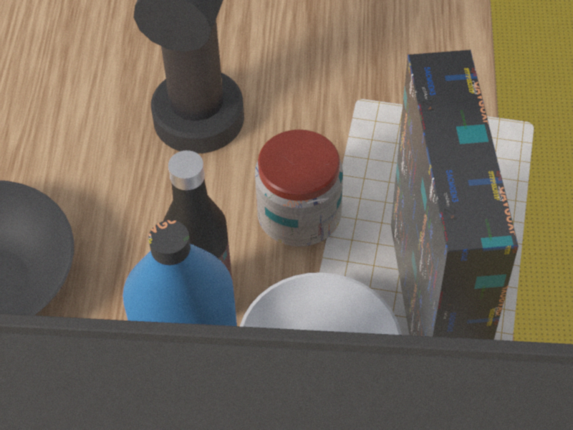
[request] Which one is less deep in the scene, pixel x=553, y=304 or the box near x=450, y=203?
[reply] the box near x=450, y=203
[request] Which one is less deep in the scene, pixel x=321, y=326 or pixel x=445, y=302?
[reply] pixel x=445, y=302
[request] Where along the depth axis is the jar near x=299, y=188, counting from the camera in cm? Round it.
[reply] 117 centimeters
